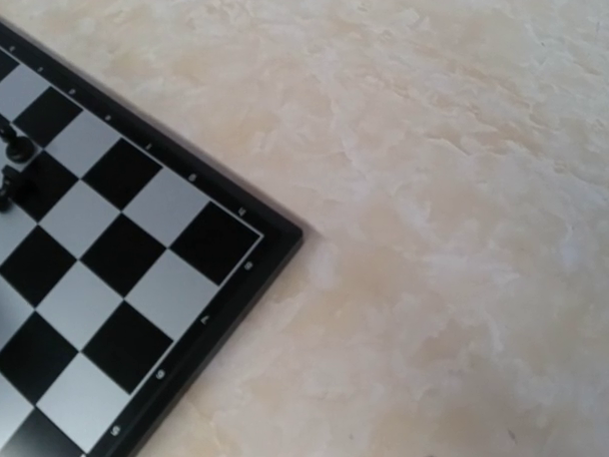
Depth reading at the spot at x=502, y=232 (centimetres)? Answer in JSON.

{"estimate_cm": 26.6}

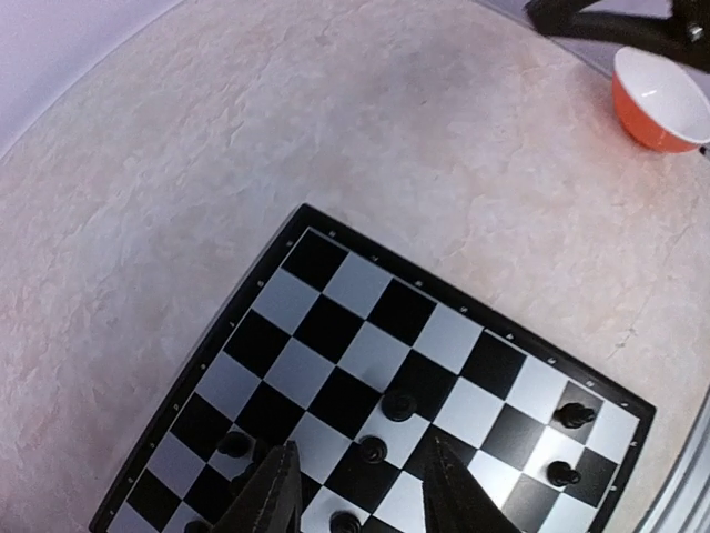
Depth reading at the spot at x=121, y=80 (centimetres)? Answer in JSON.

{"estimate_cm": 34.9}

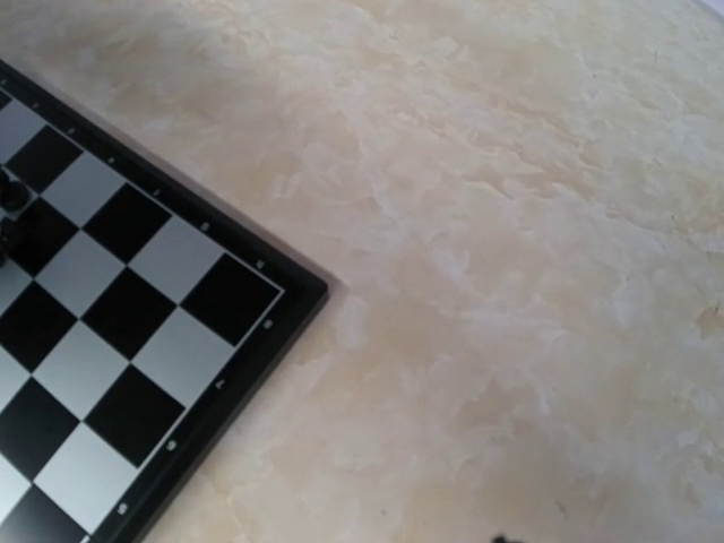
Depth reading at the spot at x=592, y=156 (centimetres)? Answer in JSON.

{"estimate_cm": 31.1}

